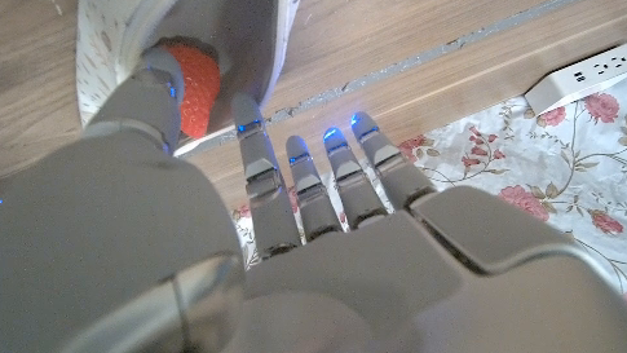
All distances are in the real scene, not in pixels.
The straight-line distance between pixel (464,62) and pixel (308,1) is 23.1 centimeters.
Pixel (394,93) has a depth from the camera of 33.1 centimeters.
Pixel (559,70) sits 45.6 centimeters from the camera.
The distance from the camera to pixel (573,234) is 42.5 centimeters.
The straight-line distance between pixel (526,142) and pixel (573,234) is 15.3 centimeters.
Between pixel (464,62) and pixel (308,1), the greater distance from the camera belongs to pixel (464,62).
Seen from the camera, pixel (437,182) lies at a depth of 48.4 centimeters.
